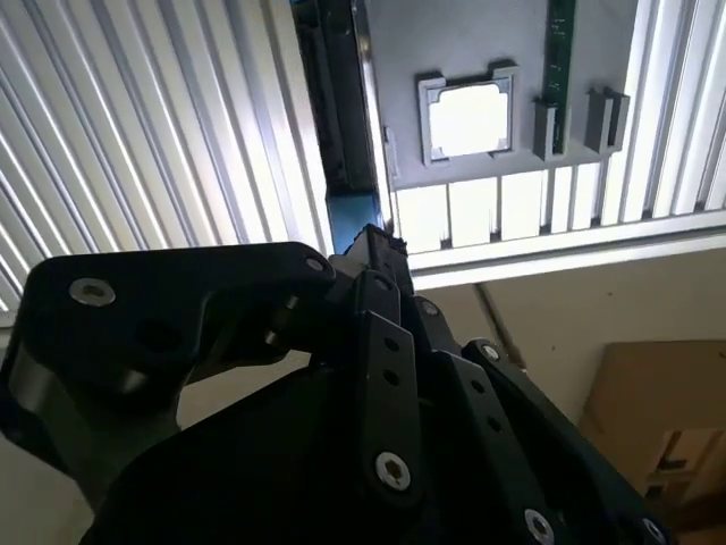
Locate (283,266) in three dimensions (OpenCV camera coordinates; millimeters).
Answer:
(-18, -1, 104)

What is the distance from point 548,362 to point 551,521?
4.294 feet

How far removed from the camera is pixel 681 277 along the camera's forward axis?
1.100 m

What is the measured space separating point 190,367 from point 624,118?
0.303m

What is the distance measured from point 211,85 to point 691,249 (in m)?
0.385

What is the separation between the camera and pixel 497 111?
28.4cm

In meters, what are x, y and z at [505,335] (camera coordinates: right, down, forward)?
(0.185, 0.084, 0.575)

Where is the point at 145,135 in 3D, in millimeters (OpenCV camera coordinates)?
(-150, -94, 311)

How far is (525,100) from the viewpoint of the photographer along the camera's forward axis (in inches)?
11.45

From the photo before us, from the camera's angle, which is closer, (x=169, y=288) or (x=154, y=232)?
(x=169, y=288)

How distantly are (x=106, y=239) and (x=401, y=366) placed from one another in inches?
13.47

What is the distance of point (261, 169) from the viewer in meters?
0.325

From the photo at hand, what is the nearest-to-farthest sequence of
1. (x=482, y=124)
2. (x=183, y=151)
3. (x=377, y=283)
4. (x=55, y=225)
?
(x=377, y=283)
(x=482, y=124)
(x=183, y=151)
(x=55, y=225)

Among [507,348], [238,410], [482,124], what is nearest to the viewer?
[238,410]

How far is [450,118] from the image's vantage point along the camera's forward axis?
0.939ft

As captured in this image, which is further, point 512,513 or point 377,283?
point 377,283

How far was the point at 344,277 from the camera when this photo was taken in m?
0.123

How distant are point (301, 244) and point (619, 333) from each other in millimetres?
1304

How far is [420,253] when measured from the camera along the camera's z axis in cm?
36.1

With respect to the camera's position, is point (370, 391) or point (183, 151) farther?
point (183, 151)

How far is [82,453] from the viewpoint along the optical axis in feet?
0.205

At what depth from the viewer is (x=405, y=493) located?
63 mm

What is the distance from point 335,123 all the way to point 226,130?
0.179 meters
